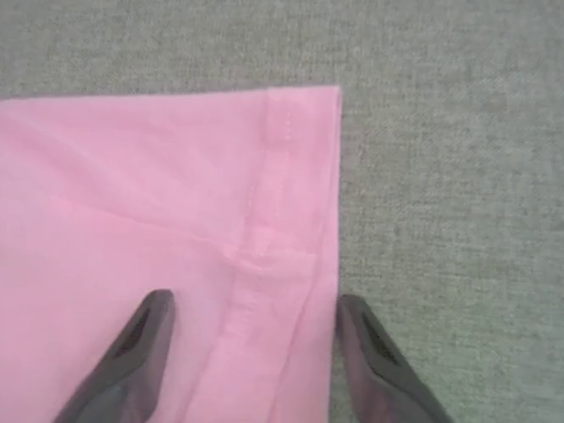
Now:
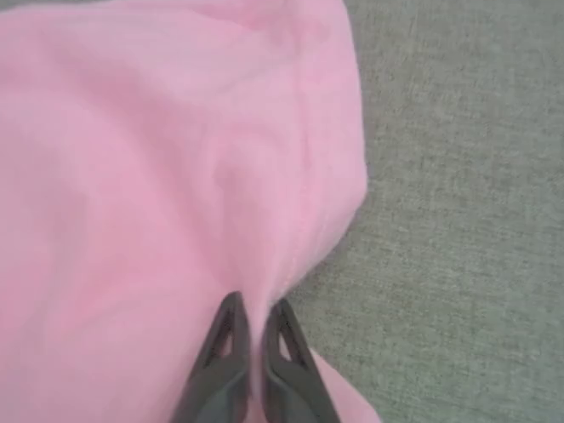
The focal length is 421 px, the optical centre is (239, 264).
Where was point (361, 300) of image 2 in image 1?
[204, 45]
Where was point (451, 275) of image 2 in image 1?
[282, 8]
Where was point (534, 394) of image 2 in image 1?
[359, 85]
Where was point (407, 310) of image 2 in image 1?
[245, 43]
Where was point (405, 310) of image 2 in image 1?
[242, 44]
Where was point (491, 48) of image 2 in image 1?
out of view
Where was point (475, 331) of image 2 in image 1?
[304, 47]
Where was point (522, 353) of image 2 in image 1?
[347, 55]
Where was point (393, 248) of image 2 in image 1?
out of view
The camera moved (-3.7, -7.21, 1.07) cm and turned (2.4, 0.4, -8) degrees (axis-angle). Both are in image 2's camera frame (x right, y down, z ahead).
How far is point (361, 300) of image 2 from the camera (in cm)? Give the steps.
Same point in image 1: (204, 45)
Lens distortion: small
Corrected for the turn = (204, 45) rotated by (-2.4, -0.4, 8) degrees = (231, 64)
Parallax in y = 64 - 300 = -236 px
Pixels from centre = 64 - 264 = -200 px
Depth = (focal length * move down - pixels from centre * move ahead) / parallax = (421 * (-7.21) - (-200) * 1.07) / (-236) = (-3035.41 - (-214)) / (-236) = -2821.41 / (-236) = 12.0 cm
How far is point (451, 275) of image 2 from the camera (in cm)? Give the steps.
Same point in image 1: (282, 8)
Lens distortion: small
Corrected for the turn = (282, 8) rotated by (-2.4, -0.4, 8) degrees = (311, 40)
Parallax in y = 40 - 275 = -235 px
Pixels from centre = 40 - 264 = -224 px
Depth = (focal length * move down - pixels from centre * move ahead) / parallax = (421 * (-7.21) - (-224) * 1.07) / (-235) = (-3035.41 - (-239.68)) / (-235) = -2795.73 / (-235) = 11.9 cm
